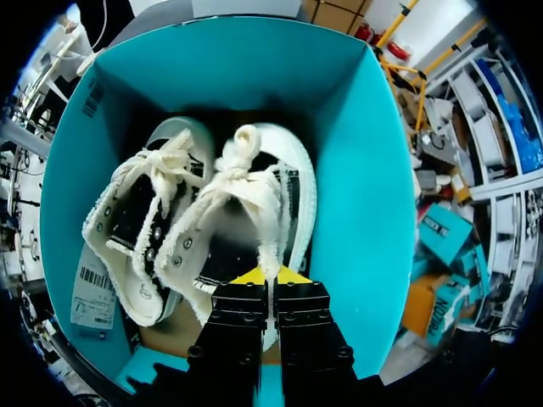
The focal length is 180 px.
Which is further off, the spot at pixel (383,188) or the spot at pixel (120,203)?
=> spot at pixel (120,203)
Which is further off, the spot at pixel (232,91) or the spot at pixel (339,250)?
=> spot at pixel (232,91)
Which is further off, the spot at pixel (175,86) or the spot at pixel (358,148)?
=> spot at pixel (175,86)
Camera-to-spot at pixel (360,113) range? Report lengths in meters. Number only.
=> 0.128
